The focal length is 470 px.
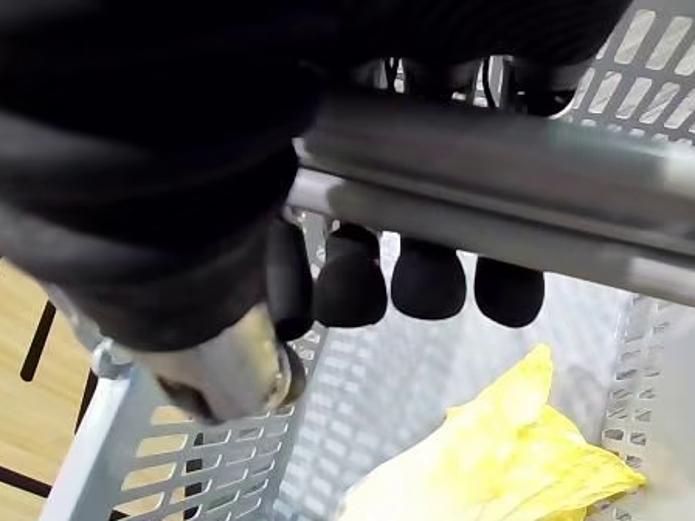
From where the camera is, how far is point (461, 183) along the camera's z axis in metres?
0.087

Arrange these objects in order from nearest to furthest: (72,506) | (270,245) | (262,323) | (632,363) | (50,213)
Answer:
(50,213) → (262,323) → (270,245) → (72,506) → (632,363)

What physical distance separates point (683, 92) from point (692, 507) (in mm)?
199

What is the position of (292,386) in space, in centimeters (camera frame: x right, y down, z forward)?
(-1.2, 2.8, 10.4)

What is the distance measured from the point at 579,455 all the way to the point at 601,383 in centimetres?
6.8

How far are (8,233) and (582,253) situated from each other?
3.57 inches

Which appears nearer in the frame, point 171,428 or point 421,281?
point 421,281

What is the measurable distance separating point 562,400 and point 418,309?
0.254 metres

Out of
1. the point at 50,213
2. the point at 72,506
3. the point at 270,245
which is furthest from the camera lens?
the point at 72,506

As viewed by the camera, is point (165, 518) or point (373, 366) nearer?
point (165, 518)

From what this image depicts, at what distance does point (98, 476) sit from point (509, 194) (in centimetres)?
19.3

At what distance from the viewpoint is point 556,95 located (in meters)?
0.093

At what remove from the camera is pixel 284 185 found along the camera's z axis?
0.063 meters

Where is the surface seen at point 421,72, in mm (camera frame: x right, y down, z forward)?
(13, -34, 86)

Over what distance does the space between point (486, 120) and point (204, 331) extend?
0.195 feet

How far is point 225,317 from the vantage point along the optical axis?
70 mm

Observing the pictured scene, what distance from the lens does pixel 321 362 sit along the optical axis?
365mm

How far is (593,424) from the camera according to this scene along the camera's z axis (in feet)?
1.009

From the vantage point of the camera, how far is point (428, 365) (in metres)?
0.345

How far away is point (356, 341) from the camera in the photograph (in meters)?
0.364

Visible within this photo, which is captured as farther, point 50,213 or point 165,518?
point 165,518

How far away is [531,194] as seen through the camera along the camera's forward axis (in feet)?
0.272

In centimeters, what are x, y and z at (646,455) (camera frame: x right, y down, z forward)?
(15.9, 10.4, 24.6)
